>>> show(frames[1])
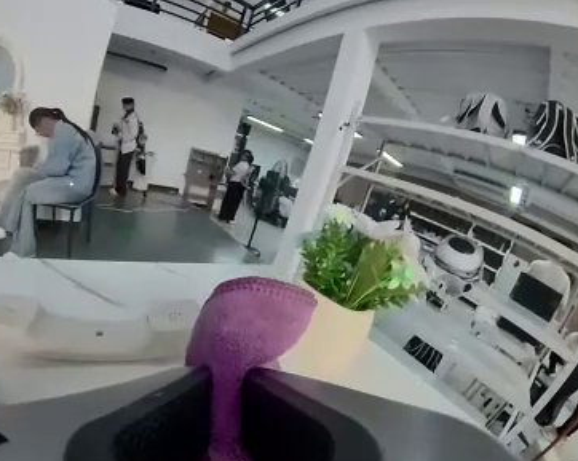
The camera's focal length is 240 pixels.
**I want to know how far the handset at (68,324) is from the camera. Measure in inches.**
Maybe 5.7 inches.

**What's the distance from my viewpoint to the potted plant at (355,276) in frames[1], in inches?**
Depth: 10.8 inches.

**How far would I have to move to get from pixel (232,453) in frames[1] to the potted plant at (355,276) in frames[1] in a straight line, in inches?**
Best guess: 8.6 inches.

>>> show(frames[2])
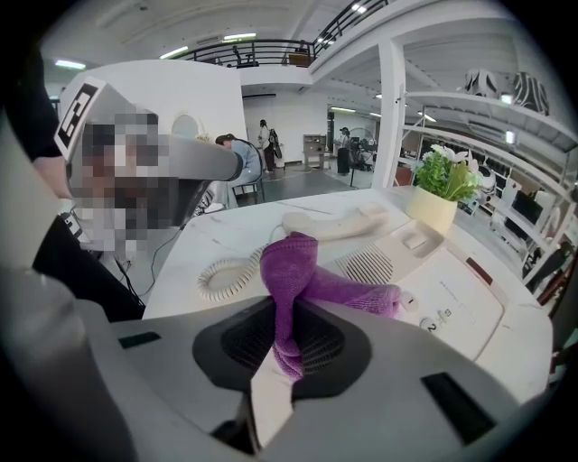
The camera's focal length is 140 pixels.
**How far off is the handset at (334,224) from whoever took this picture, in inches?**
Maybe 9.4 inches.

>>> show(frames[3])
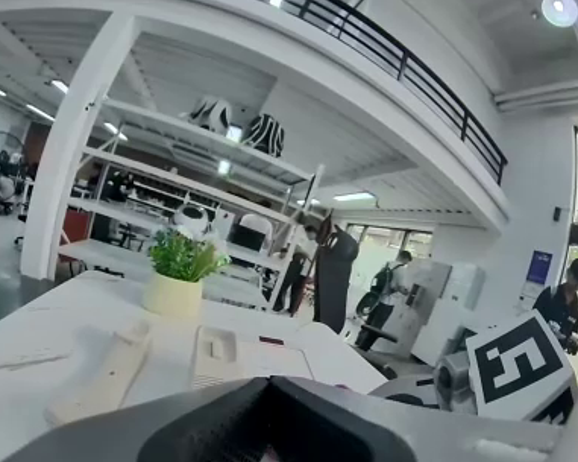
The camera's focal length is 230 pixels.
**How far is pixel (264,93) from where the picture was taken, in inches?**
Somewhere near 103.1 inches.

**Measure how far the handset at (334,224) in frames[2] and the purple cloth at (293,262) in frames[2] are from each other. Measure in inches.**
It comes to 6.1 inches.

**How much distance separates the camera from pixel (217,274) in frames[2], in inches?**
About 7.0 inches from the camera.

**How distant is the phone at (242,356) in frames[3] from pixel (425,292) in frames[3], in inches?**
Estimated: 156.2 inches.

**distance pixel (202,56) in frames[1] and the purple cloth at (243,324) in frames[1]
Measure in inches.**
About 164.6 inches.

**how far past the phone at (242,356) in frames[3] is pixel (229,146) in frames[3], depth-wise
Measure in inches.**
Roughly 60.9 inches.

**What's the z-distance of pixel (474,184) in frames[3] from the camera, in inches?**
102.9 inches from the camera.

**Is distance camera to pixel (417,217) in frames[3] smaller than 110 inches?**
no

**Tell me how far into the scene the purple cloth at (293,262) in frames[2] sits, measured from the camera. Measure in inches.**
Approximately 4.3 inches.

